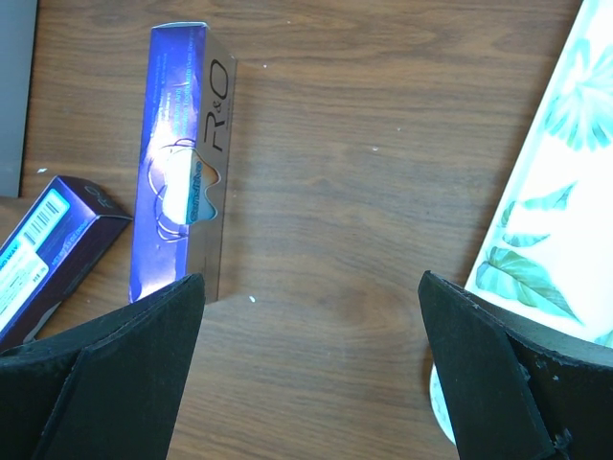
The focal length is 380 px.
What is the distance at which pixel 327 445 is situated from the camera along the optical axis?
262mm

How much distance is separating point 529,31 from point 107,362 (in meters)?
0.306

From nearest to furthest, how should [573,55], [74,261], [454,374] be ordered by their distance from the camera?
[454,374] → [573,55] → [74,261]

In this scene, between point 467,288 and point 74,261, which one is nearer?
point 467,288

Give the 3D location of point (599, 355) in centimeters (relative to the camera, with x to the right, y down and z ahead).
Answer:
(5.3, 2.2, 6.9)

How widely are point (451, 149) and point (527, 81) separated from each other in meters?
0.067

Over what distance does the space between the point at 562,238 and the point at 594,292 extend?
0.126 ft

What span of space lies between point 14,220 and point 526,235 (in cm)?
39.9

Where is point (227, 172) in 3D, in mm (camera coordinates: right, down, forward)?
(-65, -48, 284)

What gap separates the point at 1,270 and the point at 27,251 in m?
0.025

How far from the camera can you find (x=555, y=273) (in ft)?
0.776

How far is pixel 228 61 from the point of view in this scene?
275mm

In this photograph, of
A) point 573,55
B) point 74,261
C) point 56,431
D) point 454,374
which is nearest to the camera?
point 56,431

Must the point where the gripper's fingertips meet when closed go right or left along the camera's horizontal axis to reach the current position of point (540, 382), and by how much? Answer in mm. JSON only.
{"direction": "right", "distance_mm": 44}

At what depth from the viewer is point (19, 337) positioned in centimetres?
28.0

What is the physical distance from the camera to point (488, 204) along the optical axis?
25.1cm

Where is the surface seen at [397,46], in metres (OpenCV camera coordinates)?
(0.059, -0.136, 0.268)

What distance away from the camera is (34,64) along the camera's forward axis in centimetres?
32.1

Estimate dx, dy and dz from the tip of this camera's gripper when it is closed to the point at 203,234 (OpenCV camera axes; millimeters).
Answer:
(-74, -19, 107)

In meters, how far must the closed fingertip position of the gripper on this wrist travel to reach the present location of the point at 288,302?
0.127

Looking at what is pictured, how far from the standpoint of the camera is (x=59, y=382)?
6.6cm

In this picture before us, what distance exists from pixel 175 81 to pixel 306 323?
0.185 m

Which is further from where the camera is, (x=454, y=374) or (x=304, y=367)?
(x=304, y=367)

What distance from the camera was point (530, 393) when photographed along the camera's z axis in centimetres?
7.4

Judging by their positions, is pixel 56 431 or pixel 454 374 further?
pixel 454 374

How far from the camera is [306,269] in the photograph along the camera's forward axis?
271 millimetres

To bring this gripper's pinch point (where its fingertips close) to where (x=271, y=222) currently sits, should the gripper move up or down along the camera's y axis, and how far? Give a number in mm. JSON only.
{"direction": "up", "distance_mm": 27}
